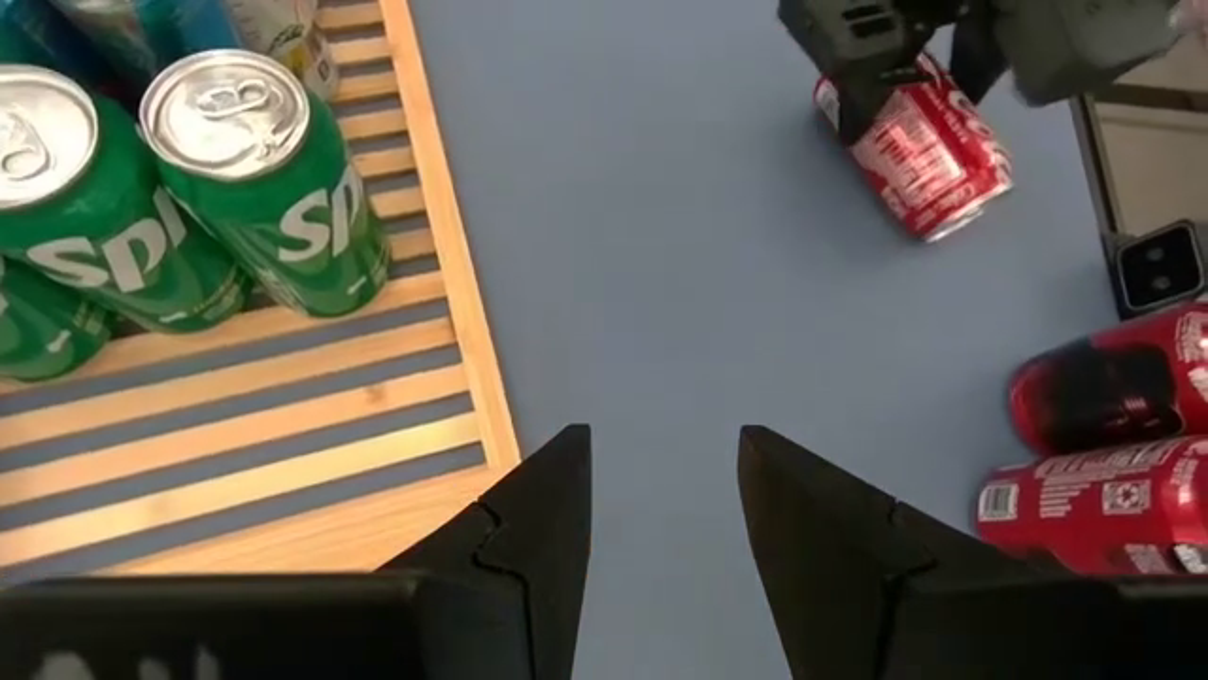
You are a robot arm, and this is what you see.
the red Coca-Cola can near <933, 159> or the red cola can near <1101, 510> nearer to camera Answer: The red cola can
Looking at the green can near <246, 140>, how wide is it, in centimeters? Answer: About 6.4cm
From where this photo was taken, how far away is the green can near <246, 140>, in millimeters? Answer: About 209mm
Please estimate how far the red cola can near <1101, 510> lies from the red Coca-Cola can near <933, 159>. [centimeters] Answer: About 19.3cm
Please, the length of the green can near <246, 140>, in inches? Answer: About 5.0in
